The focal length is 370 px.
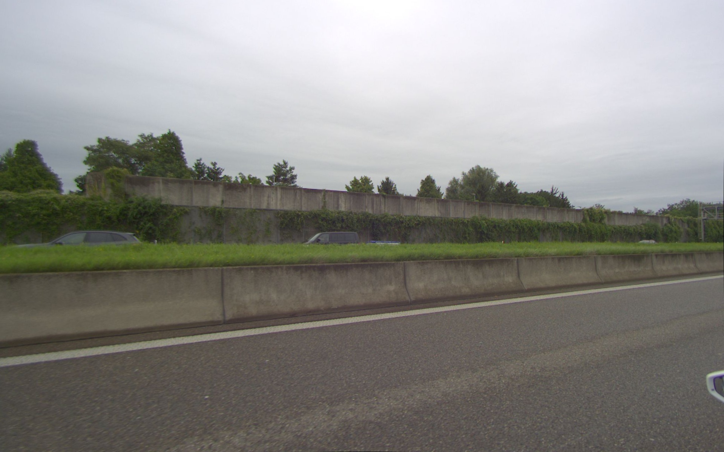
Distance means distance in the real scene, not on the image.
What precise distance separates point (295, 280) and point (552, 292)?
20.2ft

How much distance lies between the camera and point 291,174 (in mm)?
53867

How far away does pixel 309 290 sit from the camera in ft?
21.1

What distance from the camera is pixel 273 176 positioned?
5232 cm

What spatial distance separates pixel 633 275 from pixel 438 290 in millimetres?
8247

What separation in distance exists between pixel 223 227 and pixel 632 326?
32200 mm

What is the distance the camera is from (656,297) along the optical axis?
27.8 feet

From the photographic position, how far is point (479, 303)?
288 inches

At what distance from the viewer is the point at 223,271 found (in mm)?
5783

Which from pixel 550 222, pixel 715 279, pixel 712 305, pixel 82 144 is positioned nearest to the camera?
pixel 712 305

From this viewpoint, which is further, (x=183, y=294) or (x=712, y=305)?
(x=712, y=305)

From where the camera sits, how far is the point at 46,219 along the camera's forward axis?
26892mm

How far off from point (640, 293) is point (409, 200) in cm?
3577

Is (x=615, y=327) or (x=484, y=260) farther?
(x=484, y=260)

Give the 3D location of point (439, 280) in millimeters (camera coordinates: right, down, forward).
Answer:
(1597, 1071, 7985)

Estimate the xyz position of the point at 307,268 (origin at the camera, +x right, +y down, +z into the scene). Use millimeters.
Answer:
(-1000, 674, 6517)

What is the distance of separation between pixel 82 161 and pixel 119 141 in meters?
5.77

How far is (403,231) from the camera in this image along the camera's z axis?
42979 mm

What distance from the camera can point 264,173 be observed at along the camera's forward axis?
52782 mm

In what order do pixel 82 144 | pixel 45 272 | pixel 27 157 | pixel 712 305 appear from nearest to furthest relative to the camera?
1. pixel 45 272
2. pixel 712 305
3. pixel 27 157
4. pixel 82 144

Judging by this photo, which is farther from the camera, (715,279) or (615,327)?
(715,279)

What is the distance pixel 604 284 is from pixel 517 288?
10.3 feet

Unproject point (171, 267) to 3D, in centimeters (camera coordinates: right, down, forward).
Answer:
(-284, 55, 545)
